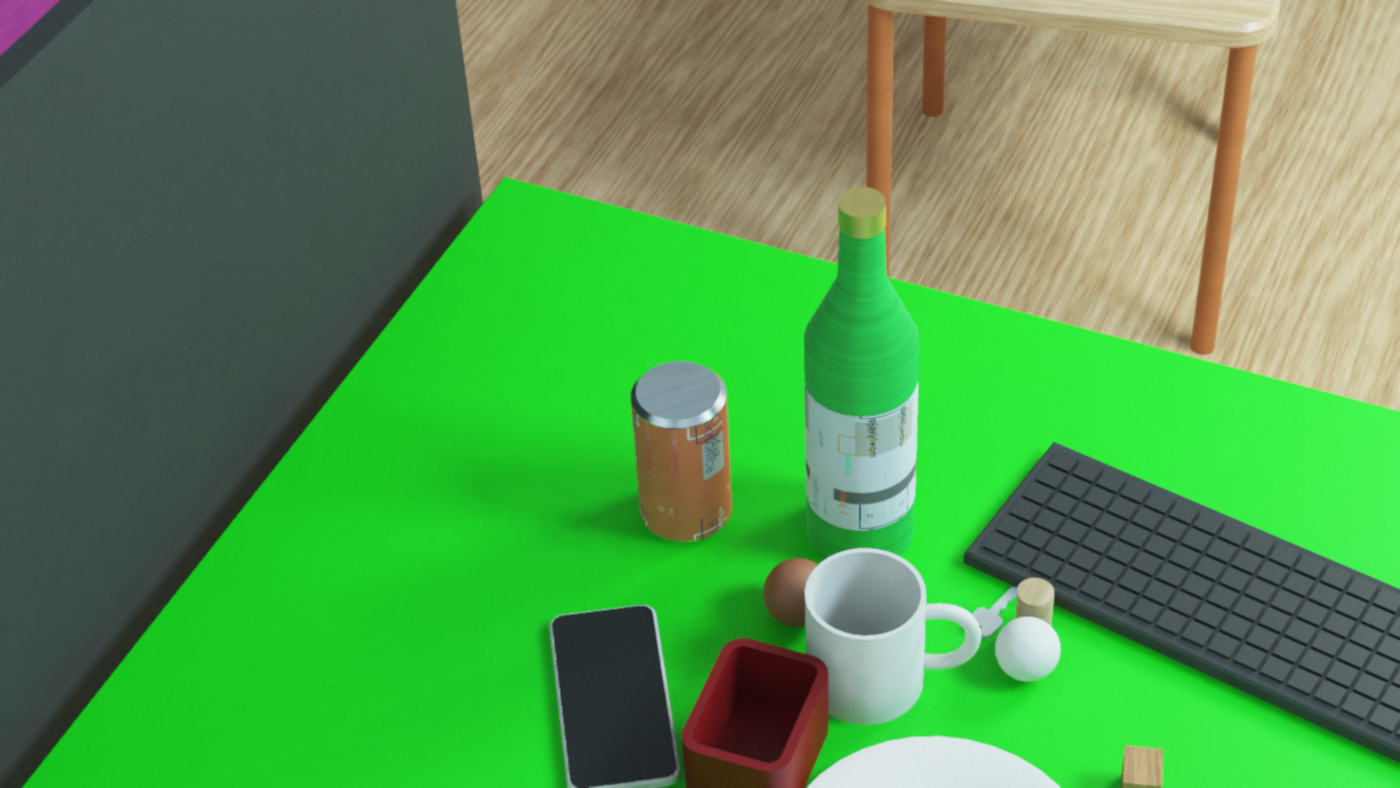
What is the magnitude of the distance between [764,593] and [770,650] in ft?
0.266

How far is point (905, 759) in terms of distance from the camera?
61.90 inches

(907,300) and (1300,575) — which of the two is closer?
(1300,575)

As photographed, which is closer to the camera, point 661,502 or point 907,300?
point 661,502

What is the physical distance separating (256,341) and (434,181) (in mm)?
264

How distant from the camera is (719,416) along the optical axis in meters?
1.663

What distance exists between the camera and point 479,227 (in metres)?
1.994

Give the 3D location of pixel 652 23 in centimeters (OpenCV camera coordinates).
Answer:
(-6.4, -50.3, 331.2)

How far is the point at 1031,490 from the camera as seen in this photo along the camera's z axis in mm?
1733

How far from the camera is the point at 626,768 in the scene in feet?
5.192

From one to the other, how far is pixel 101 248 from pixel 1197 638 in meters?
0.766

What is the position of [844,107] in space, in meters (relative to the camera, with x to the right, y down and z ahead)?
(0.187, -0.371, 3.160)

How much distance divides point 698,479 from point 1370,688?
18.42 inches

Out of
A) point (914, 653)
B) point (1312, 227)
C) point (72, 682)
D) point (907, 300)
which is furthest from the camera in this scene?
point (1312, 227)

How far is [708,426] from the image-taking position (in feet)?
5.440

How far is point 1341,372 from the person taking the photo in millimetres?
2770

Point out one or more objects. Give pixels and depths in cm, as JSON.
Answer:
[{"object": "ball", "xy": [788, 591], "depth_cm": 164.2}, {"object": "phone", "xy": [613, 699], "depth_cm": 162.4}]

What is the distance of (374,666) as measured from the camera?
5.459 ft
